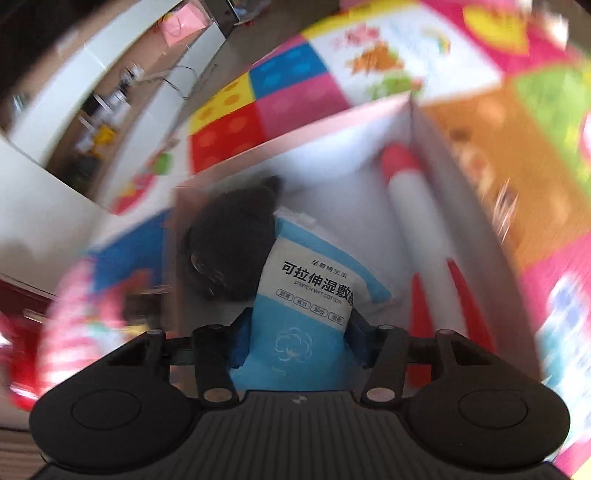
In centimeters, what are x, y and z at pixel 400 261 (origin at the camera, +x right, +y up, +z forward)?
(6.9, -0.9, 18.1)

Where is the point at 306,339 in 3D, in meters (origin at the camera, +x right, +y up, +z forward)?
(0.003, -0.041, 0.120)

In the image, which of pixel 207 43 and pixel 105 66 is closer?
pixel 105 66

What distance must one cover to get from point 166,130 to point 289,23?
1.180m

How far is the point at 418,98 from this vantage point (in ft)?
0.790

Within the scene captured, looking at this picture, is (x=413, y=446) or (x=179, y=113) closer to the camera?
(x=413, y=446)

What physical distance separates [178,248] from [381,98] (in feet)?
0.809

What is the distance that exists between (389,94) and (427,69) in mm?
67

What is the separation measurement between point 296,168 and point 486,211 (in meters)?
0.135

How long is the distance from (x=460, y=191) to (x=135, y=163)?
139.2 centimetres

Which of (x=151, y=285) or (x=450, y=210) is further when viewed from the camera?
(x=151, y=285)

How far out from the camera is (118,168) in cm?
104.0

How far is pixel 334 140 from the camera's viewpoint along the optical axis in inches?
7.30

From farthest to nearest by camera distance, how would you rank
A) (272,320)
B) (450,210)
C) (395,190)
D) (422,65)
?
1. (422,65)
2. (395,190)
3. (450,210)
4. (272,320)

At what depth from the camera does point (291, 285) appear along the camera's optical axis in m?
0.125

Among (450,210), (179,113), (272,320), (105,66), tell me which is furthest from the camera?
(179,113)

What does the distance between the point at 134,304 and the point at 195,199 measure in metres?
0.104

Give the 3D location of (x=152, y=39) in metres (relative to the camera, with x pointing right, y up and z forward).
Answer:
(-1.042, 1.479, 1.307)

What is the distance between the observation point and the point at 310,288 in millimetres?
125

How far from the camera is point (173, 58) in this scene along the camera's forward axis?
50.45 inches

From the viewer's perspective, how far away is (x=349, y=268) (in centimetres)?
12.9

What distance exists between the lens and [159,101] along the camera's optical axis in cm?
120.2

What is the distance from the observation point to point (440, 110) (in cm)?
22.7
